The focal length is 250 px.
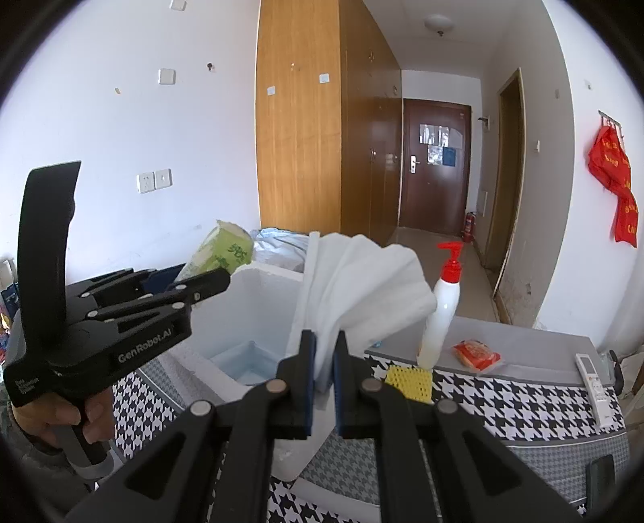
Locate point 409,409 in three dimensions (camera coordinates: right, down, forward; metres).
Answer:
(0.027, 0.042, 0.064)

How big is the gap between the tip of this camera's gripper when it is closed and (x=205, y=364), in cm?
9.7

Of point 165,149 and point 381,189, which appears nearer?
point 165,149

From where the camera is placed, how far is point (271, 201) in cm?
156.9

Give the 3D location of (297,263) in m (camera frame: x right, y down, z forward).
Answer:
(-0.128, -0.052, 1.275)

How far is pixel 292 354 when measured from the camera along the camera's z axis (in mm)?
130

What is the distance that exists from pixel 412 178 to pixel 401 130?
755 millimetres

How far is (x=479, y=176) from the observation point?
2860 mm

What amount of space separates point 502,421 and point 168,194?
4.478ft

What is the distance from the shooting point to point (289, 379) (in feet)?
0.277

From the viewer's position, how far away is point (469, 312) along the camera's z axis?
66.73 inches

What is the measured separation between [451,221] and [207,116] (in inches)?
137.25

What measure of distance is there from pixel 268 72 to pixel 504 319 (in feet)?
7.823

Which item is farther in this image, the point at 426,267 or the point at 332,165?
the point at 426,267

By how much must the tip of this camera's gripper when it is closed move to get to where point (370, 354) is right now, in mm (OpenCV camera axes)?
(78, 97, 259)

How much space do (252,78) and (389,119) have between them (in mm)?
1625

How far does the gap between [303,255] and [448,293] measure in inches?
42.98

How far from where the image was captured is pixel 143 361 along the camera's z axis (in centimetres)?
8.9

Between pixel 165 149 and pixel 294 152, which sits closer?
pixel 165 149

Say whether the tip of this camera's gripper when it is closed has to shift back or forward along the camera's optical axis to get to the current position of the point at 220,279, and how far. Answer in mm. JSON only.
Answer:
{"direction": "forward", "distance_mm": 43}

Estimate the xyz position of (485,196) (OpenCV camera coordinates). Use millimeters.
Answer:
(2077, -982, 2529)

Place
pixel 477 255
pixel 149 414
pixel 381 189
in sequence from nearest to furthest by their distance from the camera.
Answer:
pixel 149 414 → pixel 381 189 → pixel 477 255

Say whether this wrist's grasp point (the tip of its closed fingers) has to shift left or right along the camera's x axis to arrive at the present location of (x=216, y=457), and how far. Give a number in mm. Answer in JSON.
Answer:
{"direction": "left", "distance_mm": 33}

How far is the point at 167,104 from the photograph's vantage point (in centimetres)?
77.8

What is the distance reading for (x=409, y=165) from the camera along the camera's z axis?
10.812 ft

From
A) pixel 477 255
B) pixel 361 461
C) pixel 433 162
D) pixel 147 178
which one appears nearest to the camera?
pixel 361 461

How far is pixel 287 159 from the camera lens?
138.9 centimetres
